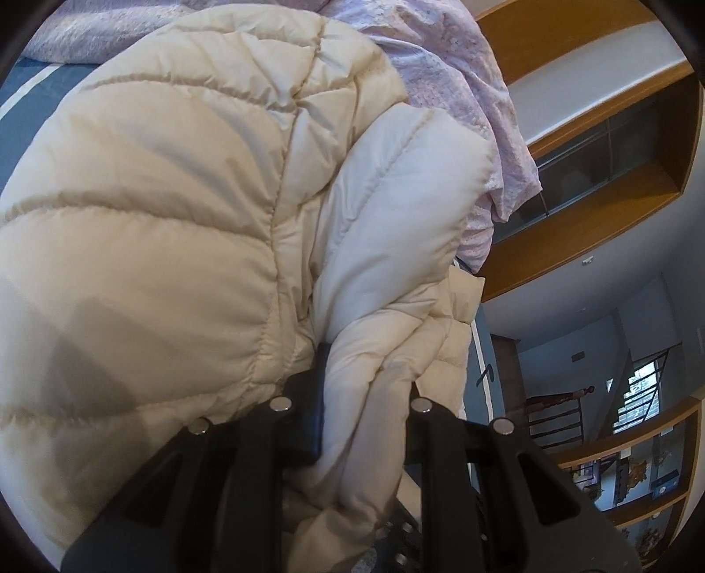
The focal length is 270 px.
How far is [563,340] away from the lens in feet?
9.630

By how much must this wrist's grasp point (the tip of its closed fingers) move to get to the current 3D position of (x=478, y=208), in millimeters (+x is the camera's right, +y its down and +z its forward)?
(228, -176, 305)

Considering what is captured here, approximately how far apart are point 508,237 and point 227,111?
1728 mm

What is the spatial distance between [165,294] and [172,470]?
0.049 meters

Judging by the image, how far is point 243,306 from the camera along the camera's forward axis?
0.086m

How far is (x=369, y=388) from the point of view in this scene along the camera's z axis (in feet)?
0.271

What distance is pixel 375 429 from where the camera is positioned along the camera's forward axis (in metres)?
0.070

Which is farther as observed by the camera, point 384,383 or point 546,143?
point 546,143

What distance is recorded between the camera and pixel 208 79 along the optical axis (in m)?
0.063

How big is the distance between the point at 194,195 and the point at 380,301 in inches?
2.90

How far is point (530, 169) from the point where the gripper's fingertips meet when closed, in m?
0.569

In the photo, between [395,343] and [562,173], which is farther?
[562,173]

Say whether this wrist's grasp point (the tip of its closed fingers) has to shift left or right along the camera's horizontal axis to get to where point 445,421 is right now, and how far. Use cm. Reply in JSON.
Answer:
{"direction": "right", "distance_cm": 2.7}

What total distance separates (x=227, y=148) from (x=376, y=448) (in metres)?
0.102

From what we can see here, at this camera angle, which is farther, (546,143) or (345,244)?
(546,143)

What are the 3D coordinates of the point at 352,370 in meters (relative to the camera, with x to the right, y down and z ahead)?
(0.000, 0.027, 0.084)

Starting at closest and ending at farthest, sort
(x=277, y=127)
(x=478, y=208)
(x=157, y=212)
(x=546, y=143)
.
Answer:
(x=157, y=212), (x=277, y=127), (x=478, y=208), (x=546, y=143)

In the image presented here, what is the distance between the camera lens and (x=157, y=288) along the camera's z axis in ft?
0.208

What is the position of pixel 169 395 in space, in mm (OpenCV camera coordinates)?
(-58, 34, 67)

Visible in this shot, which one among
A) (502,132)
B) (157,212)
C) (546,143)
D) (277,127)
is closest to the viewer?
(157,212)

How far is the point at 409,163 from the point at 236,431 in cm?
10.7

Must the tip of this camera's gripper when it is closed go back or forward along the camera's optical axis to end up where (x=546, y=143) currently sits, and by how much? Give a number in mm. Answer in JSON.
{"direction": "forward", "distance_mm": 361}

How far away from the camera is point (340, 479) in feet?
0.212

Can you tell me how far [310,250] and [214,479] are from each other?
87mm

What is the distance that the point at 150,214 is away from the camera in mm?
62

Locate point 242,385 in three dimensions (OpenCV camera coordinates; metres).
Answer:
(-0.039, 0.035, 0.088)

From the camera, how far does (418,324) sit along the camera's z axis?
0.348 ft
